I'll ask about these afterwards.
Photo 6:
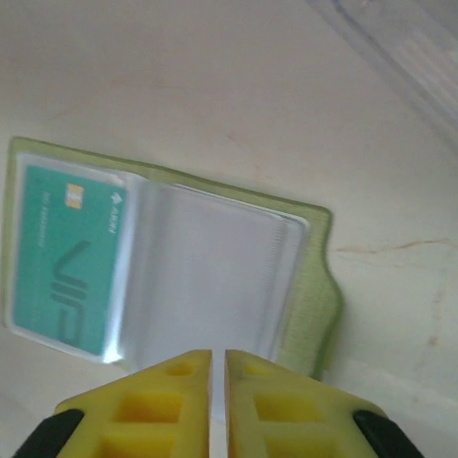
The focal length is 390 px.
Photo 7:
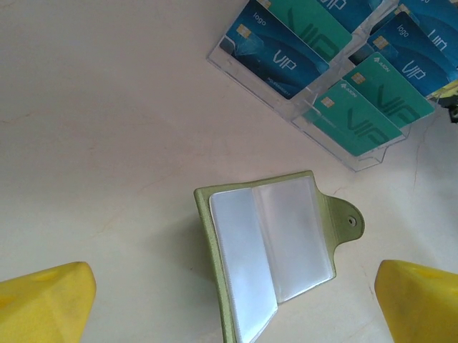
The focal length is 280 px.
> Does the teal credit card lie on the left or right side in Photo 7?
Right.
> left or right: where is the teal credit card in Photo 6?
Left.
